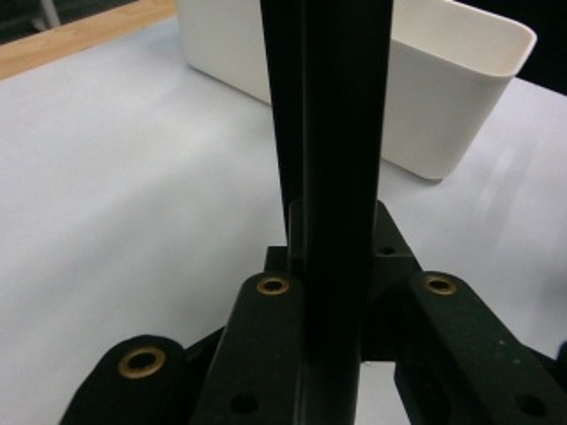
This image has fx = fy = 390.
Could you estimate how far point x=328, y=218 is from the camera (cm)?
6.9 cm, roughly.
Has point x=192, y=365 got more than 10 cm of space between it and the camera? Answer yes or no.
No.
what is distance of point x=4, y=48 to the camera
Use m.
Approximately 0.402 m.
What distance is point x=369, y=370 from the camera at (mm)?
About 195 mm.
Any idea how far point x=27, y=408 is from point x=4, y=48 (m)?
Approximately 0.384 m.
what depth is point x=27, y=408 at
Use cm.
17.2 cm.
